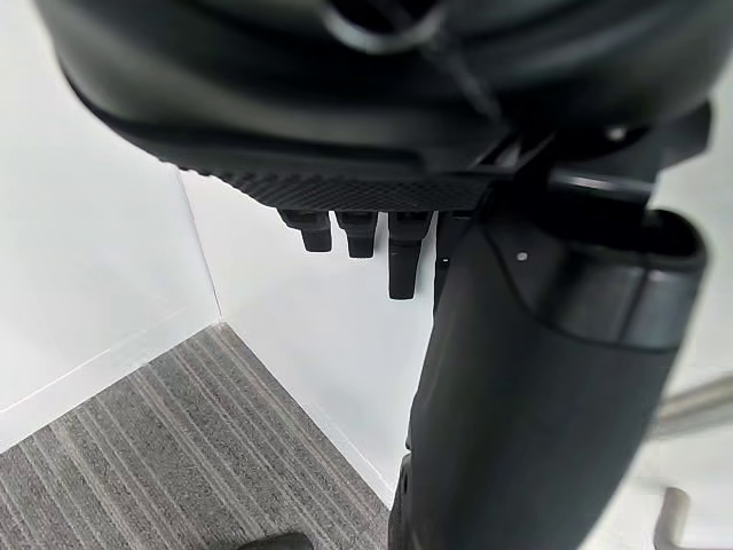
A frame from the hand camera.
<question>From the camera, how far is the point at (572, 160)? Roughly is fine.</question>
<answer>Around 0.05 m.</answer>
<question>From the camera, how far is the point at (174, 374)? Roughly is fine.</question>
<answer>Around 0.58 m.</answer>
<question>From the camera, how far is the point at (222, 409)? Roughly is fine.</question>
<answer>Around 0.57 m.</answer>
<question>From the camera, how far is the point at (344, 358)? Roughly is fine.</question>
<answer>Around 0.32 m.</answer>
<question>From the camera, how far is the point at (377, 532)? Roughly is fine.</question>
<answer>Around 0.53 m.</answer>
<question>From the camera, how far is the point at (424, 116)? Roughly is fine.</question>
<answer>Around 0.05 m.</answer>
